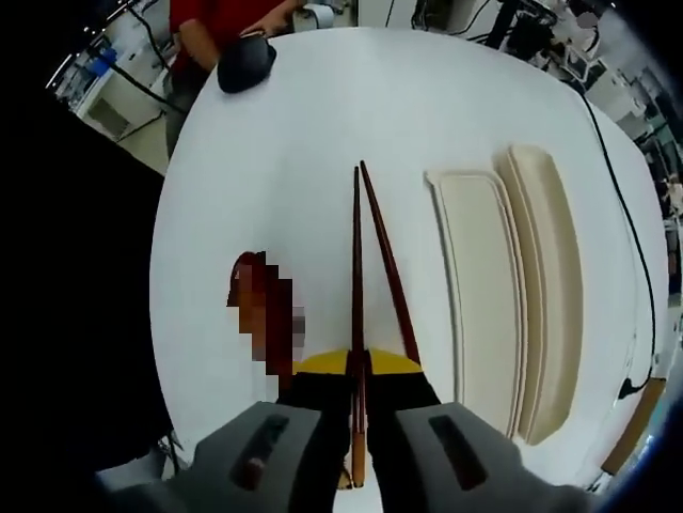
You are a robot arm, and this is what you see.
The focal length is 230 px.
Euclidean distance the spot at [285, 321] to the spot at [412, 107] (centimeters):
18
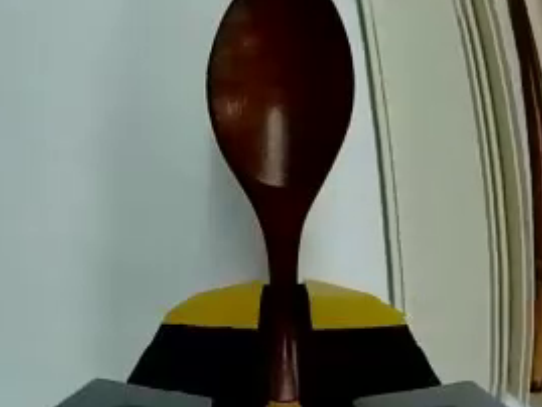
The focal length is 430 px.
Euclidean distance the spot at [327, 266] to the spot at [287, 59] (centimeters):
10
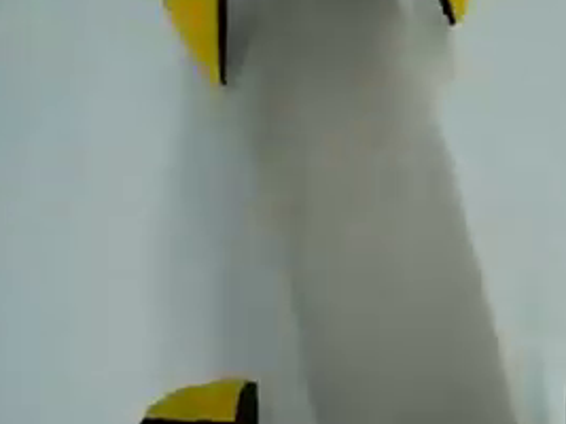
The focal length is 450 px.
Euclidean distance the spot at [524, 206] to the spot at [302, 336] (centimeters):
10
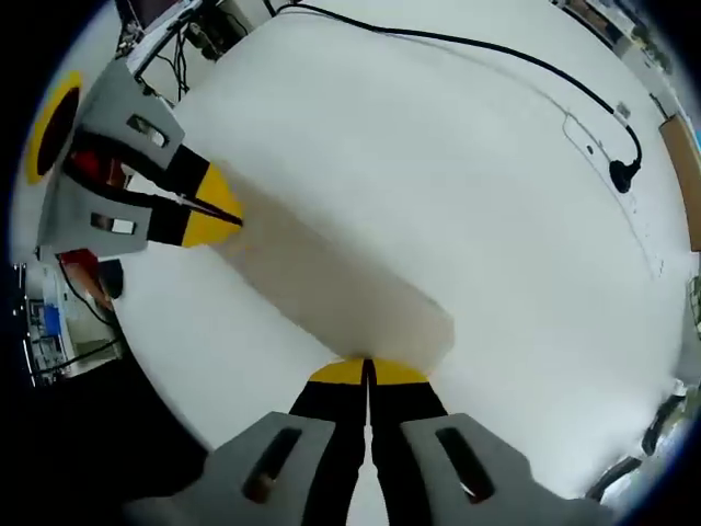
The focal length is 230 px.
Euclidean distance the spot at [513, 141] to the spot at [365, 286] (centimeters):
17
